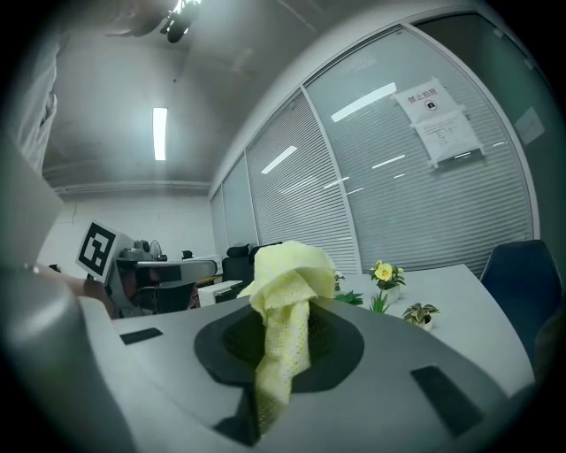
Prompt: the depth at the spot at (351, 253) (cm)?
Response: 79.6

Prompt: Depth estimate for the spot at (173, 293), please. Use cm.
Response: 12.9

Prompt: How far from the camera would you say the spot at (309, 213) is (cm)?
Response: 103.0

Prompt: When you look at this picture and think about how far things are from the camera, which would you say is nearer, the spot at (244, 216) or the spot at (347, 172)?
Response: spot at (347, 172)

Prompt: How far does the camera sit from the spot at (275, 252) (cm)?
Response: 10.0

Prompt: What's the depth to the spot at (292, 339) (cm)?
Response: 7.5

